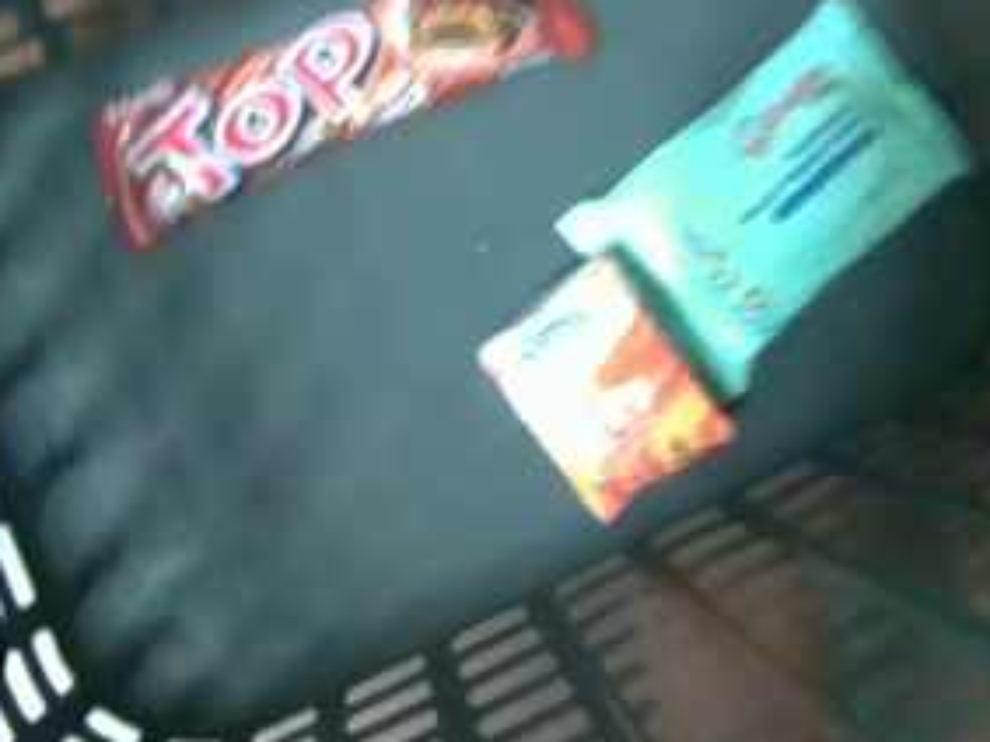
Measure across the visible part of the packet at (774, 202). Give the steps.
Real size ~ 12.4 cm
Edges: (662, 296), (918, 84)
Size in the image = sqrt((918 - 662)**2 + (296 - 84)**2) = 332 px
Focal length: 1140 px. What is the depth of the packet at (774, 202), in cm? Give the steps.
Distance = focal length * real size / size in the image = 1140 * 12.4 / 332 = 42.6 cm
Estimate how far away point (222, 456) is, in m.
0.387
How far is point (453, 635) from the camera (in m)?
0.370
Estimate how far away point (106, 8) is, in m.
0.369
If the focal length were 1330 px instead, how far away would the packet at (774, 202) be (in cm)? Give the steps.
Distance = focal length * real size / size in the image = 1330 * 12.4 / 332 = 49.7 cm
